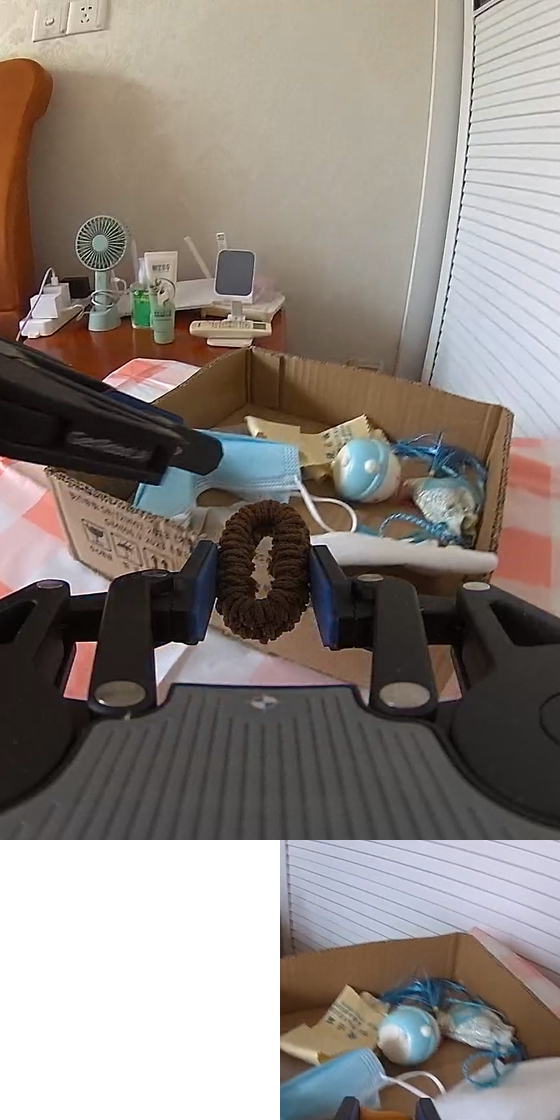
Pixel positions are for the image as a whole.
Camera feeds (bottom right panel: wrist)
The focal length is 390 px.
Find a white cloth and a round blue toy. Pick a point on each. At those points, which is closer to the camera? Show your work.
White cloth: pixel (518, 1092), depth: about 22.1 cm
Round blue toy: pixel (408, 1034), depth: about 29.2 cm
Compare the depths: 22.1 < 29.2
Closer: white cloth
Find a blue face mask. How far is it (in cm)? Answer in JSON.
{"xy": [319, 1097], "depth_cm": 24.3}
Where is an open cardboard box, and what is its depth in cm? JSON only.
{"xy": [340, 956], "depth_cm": 35.8}
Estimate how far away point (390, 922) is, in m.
0.700
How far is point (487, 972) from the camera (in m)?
0.358
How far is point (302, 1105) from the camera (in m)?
0.234
